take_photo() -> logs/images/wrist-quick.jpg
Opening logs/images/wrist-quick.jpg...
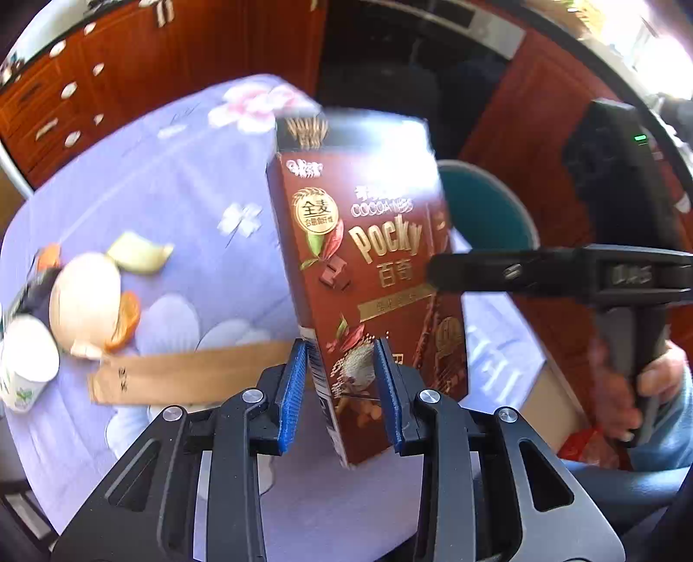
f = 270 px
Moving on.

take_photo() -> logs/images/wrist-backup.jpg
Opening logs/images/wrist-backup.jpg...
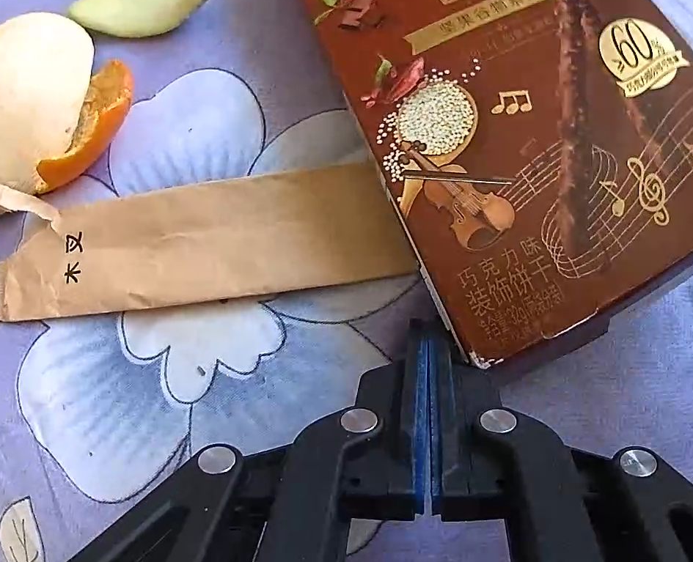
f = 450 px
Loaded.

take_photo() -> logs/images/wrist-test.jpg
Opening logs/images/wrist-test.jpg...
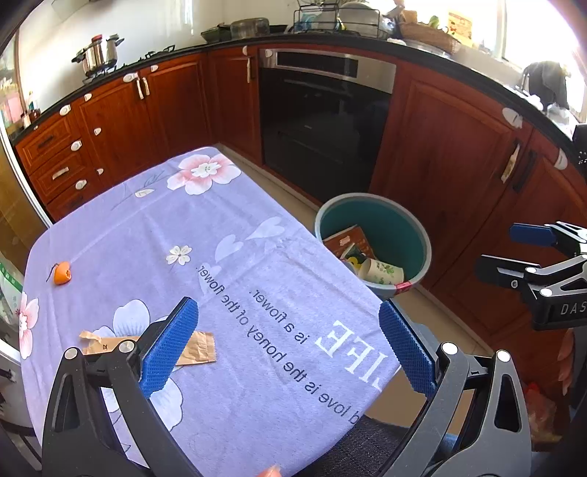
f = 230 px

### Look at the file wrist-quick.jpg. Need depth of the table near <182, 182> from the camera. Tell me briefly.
Around 0.238 metres.

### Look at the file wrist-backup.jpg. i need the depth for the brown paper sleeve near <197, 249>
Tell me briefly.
Somewhere near 0.135 metres.

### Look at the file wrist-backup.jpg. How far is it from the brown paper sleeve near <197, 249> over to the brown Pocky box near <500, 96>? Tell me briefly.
About 0.099 metres.

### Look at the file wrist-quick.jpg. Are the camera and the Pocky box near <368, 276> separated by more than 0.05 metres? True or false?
True.

